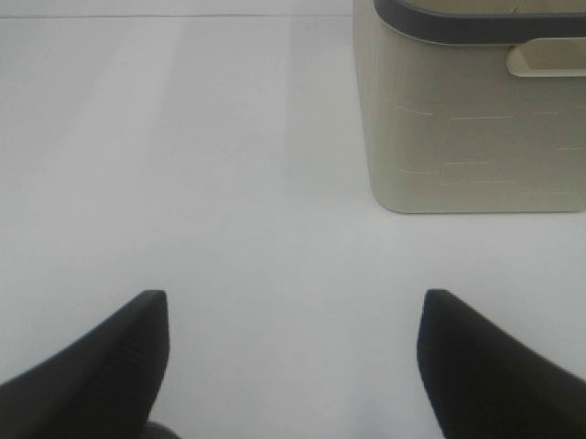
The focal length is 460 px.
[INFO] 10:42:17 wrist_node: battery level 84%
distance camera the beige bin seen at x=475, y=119 309 millimetres
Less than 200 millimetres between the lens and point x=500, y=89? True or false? false
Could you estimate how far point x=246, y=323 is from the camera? 334 millimetres
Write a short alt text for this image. Dark gripper fingers over a white surface with a beige, dark-rimmed bin at the upper right.
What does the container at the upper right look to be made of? Probably smooth molded plastic
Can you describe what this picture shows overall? A plain white surface fills most of the view, with a beige bin that has a dark rim standing at the upper right, partly cut off by the edge of the photo. Two dark, blurry gripper fingers reach in from the bottom corners. The space between the fingers is empty.
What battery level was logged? The logged battery level was 84%.
